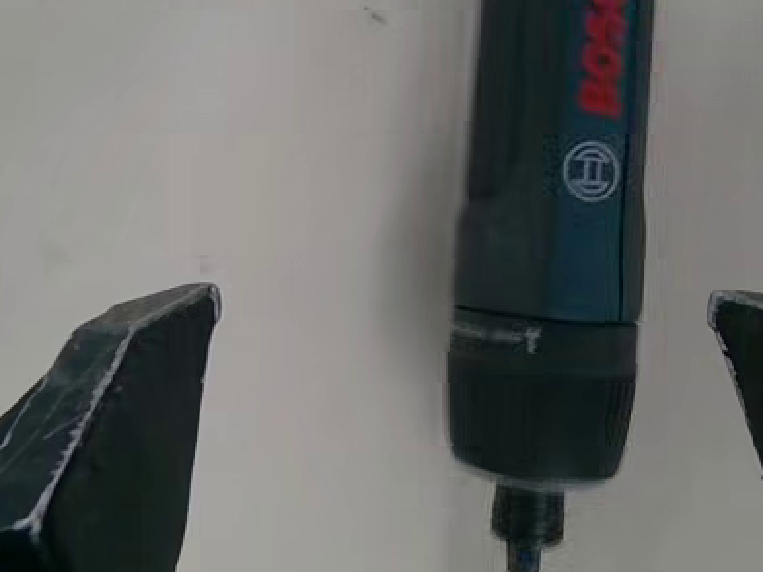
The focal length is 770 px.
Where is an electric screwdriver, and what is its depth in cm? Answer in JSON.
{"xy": [559, 148], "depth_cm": 14.0}
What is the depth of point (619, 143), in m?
0.141
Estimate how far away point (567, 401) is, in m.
0.139
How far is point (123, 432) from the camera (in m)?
0.070
